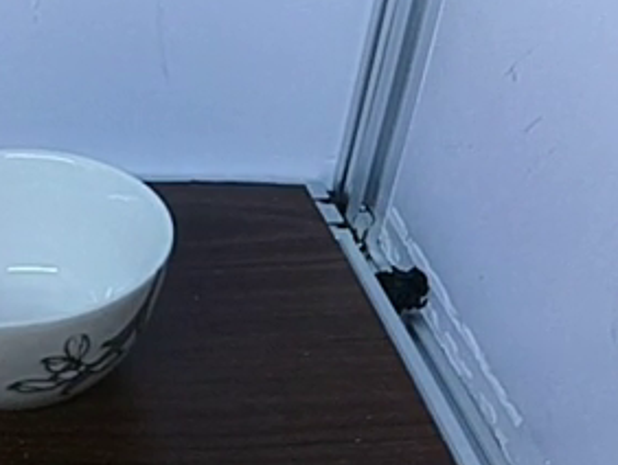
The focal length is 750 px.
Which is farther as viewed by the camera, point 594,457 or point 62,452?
point 594,457

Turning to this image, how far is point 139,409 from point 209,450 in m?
0.03

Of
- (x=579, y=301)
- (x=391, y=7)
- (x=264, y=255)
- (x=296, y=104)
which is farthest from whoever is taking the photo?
(x=296, y=104)

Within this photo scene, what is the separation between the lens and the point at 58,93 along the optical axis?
16.14 inches

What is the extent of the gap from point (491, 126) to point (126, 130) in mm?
211

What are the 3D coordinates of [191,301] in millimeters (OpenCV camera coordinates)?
(-53, 31, 335)

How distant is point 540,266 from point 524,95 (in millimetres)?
84

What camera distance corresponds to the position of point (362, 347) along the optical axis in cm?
33.1

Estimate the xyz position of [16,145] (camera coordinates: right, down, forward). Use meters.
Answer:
(-0.172, -0.054, 0.417)

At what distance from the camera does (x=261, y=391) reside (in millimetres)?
293

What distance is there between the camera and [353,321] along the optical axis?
346mm

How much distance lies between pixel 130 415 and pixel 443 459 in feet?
0.40

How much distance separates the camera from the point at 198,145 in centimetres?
45.5

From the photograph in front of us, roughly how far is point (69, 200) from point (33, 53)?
5.79 inches

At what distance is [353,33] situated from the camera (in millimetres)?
449

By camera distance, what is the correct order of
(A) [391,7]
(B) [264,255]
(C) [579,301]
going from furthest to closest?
(A) [391,7]
(B) [264,255]
(C) [579,301]

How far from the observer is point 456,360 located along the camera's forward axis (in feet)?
1.24

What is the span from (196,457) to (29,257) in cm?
10.9

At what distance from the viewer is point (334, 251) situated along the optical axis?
0.40 metres

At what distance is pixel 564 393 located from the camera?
31.1 centimetres

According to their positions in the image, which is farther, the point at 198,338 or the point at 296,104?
the point at 296,104

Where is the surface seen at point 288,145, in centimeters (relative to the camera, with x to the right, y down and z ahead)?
(-1.3, -5.5, 47.4)

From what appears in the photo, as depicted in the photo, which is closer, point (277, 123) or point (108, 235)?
point (108, 235)
